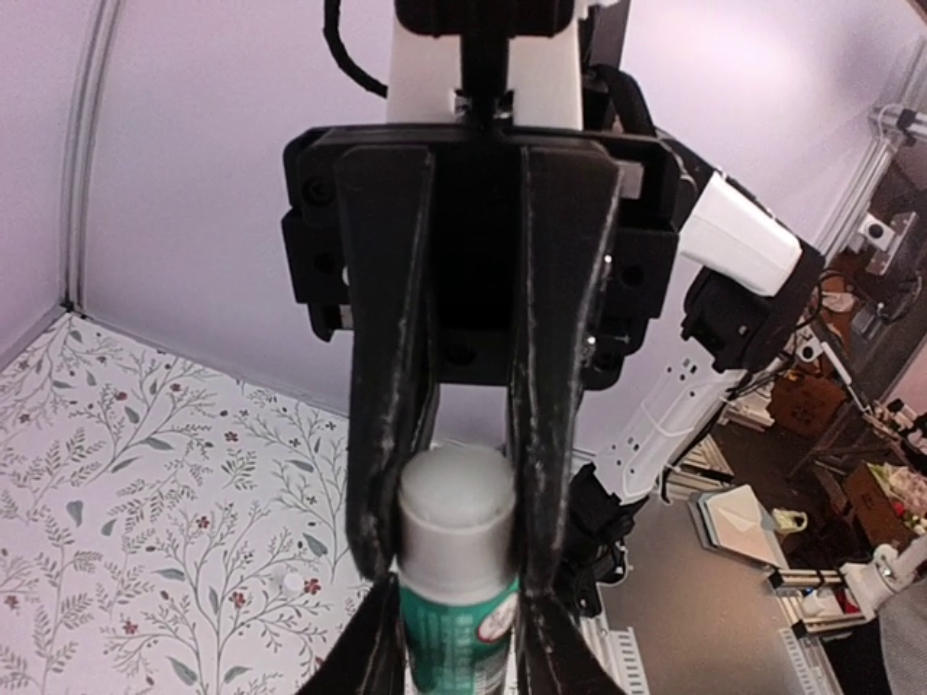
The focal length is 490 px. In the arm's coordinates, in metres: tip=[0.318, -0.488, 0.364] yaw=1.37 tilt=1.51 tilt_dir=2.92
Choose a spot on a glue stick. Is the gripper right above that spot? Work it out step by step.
Glue stick: at (458, 578)
Spot straight below the gripper: below the image
Offset right in the image: about -0.014 m
Offset up in the image: about -0.019 m, after correcting for the viewing angle (in raw pixels, the point is above the landing spot)
Image right, in the arm's axes = (cos(yaw), sin(yaw)) = (cos(1.37), sin(1.37)) = (0.199, 0.980)
Image up, in the arm's axes = (-sin(yaw), cos(yaw)) = (-0.980, 0.199)
Move = offset right * image right + offset up * image up = -0.014 * (0.199, 0.980) + (-0.019) * (-0.980, 0.199) = (0.016, -0.018) m
Goal = tip + move = (0.318, -0.488) + (0.016, -0.018) = (0.334, -0.506) m
Length of the move = sqrt(0.016^2 + (-0.018)^2) = 0.024 m
Lined up (within 0.02 m)? 0.024 >= 0.02, so no
